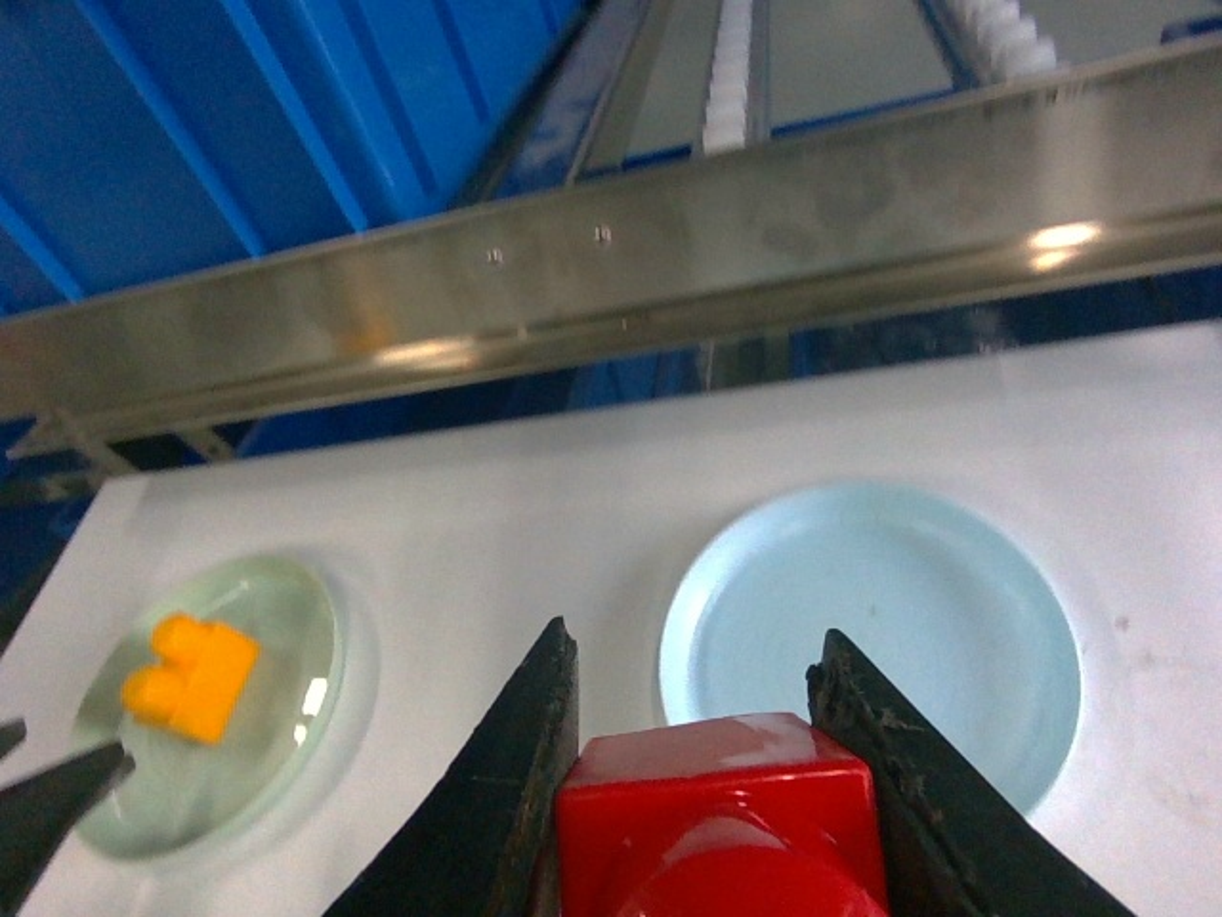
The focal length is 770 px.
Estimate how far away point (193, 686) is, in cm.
42.9
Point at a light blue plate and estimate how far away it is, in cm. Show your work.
Pixel: (917, 612)
Endpoints: (687, 577), (1079, 677)
Apparent size = sqrt((1079 - 687)^2 + (677 - 577)^2) = 405 px
Physical size ≈ 17.9 cm
Distance from the camera = focal length * physical size / apparent size = 770 * 17.9 / 405 = 34.0 cm
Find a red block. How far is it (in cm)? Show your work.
Pixel: (724, 812)
Endpoints: (556, 814), (877, 814)
Apparent size = 877 - 556 = 321 px
Physical size ≈ 3.2 cm
Distance from the camera = focal length * physical size / apparent size = 770 * 3.2 / 321 = 7.7 cm
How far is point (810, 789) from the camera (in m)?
0.07
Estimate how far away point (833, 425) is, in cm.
44.7
